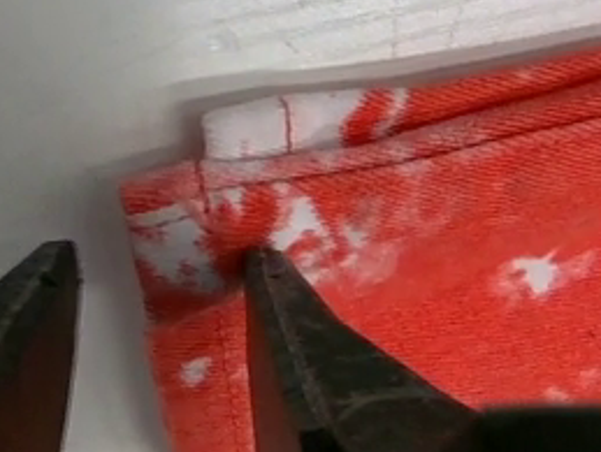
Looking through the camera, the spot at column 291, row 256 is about 151 millimeters away.
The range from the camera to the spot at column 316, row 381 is 91 millimeters.
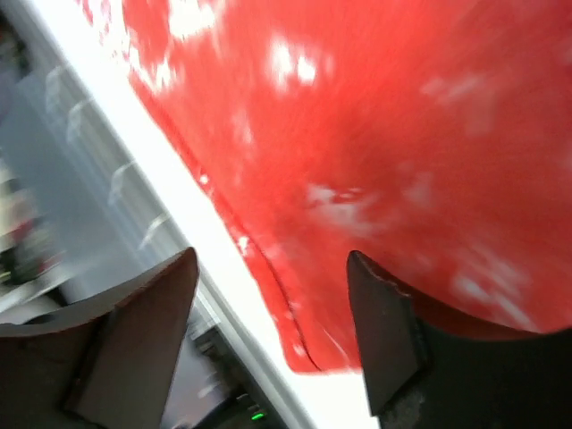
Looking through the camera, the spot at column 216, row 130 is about 191 millimeters away.
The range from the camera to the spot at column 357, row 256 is 140 millimeters.
